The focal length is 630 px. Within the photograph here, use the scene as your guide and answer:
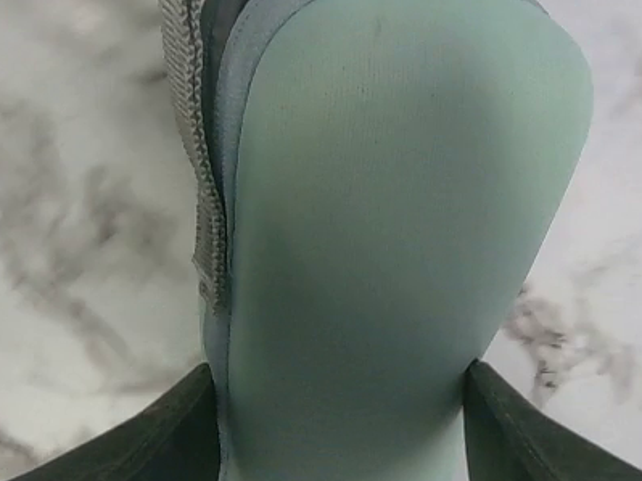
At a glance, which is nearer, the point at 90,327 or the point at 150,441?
the point at 150,441

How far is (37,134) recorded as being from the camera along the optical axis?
0.484 feet

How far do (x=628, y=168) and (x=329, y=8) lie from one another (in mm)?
108

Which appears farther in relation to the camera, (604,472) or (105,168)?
(105,168)

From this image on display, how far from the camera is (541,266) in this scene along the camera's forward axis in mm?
185

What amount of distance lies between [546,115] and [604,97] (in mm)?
54

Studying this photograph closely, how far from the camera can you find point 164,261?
0.17 m

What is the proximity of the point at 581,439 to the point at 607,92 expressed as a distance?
10.1 cm

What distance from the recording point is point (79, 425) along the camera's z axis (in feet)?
0.64

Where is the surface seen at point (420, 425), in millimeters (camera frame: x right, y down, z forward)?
(22, 40, 133)

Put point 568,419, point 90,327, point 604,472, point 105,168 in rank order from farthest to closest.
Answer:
point 568,419 > point 90,327 > point 105,168 > point 604,472

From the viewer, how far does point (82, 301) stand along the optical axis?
0.563ft

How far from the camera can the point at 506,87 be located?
0.11 m

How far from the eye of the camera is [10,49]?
13.8cm

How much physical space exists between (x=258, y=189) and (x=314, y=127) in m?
0.01

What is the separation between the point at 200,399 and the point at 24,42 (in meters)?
0.08

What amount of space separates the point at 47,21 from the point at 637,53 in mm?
135

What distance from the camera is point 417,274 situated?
11.8 cm

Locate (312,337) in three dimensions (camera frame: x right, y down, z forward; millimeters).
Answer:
(-1, 18, 118)

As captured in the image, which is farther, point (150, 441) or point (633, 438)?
point (633, 438)

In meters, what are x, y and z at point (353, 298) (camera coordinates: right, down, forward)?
(0.006, 0.011, 0.116)

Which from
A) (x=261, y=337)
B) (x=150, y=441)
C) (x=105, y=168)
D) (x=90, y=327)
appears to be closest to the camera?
(x=150, y=441)

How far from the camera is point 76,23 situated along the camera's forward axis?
5.39 inches
